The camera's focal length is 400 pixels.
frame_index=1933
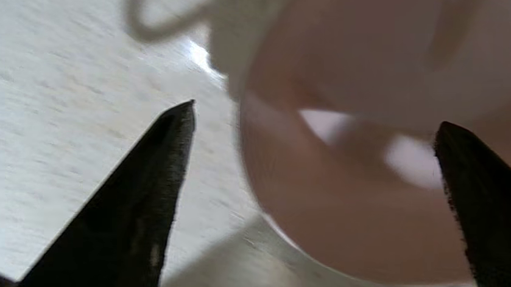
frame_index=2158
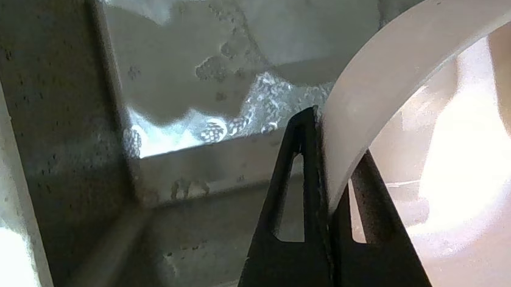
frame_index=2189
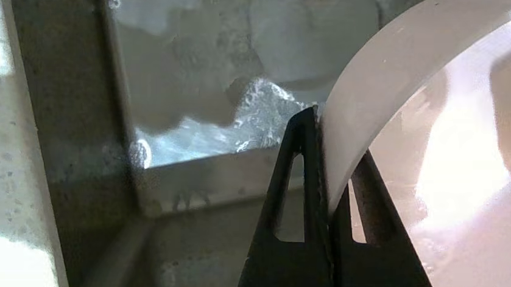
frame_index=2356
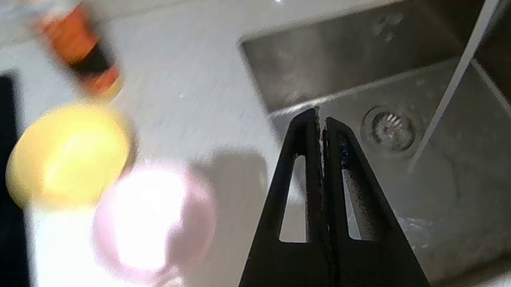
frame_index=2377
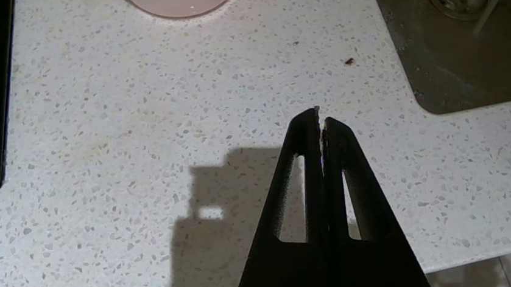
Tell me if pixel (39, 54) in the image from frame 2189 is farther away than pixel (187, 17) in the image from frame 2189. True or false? False.
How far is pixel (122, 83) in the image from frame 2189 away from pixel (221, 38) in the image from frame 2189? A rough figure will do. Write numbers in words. Eleven centimetres.
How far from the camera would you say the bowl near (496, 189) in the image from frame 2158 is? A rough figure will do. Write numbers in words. Seventeen centimetres.
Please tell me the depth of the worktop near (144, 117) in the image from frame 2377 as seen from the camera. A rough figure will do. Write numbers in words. Twenty-nine centimetres.
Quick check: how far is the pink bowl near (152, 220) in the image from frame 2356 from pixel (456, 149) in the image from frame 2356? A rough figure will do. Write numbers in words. Fifty-five centimetres.
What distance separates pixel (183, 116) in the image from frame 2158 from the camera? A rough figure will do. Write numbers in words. Forty-one centimetres.
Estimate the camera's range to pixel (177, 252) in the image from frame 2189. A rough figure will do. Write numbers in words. Thirty-two centimetres.
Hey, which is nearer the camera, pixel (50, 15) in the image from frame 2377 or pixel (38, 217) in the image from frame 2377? Pixel (38, 217) in the image from frame 2377.
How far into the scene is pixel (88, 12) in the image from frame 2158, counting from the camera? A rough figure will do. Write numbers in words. Thirty-eight centimetres.
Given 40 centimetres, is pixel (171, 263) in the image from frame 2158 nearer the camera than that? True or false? True.
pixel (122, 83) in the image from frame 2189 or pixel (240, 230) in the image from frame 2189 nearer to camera Pixel (240, 230) in the image from frame 2189.
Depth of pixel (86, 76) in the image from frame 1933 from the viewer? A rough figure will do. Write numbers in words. Sixteen centimetres.
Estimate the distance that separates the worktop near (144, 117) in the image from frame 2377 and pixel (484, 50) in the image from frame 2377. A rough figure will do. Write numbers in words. Forty-nine centimetres.
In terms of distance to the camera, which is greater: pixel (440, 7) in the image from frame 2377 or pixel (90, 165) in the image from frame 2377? Pixel (440, 7) in the image from frame 2377.
